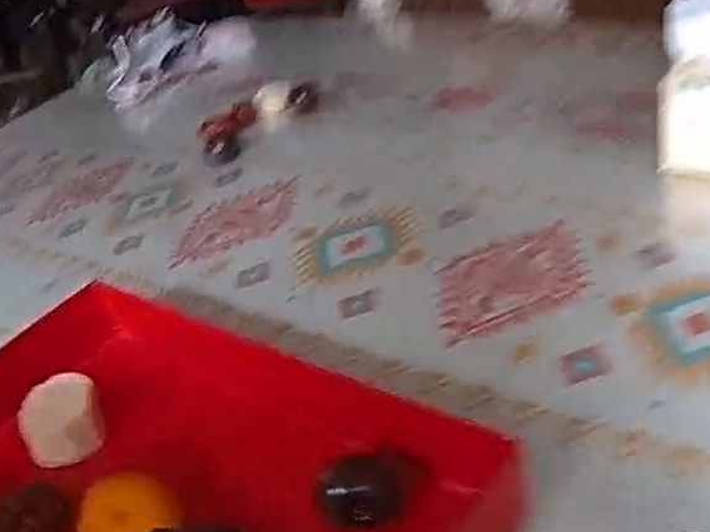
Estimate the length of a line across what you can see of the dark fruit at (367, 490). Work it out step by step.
Actual size: about 2.8 cm
Edge pixels: (316, 490), (403, 490)
Size in the image = 403 - 316 = 87 px
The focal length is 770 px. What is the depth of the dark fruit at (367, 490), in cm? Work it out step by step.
Depth = focal length * actual size / size in the image = 770 * 2.8 / 87 = 24.8 cm
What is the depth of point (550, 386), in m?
0.29
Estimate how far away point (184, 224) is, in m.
0.46
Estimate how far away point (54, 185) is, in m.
0.57
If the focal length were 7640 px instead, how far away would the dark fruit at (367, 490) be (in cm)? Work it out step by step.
Depth = focal length * actual size / size in the image = 7640 * 2.8 / 87 = 245.9 cm
